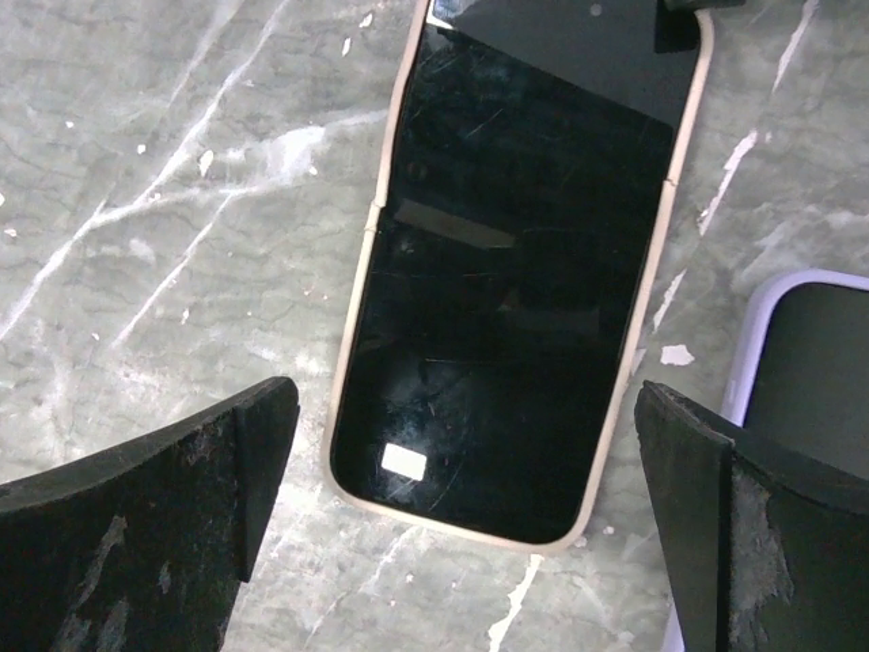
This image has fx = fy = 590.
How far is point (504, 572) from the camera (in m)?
0.173
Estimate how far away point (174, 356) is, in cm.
17.5
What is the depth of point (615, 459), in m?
0.168
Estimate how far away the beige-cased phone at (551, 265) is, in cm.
15.6
